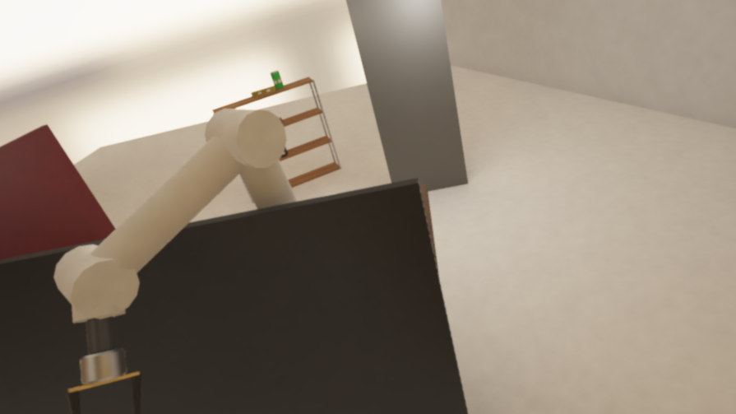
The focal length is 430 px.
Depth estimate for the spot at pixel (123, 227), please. I'd say 0.77 meters.
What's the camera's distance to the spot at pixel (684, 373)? 1.40 meters or so.
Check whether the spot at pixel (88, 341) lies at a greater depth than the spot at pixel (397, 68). Nope
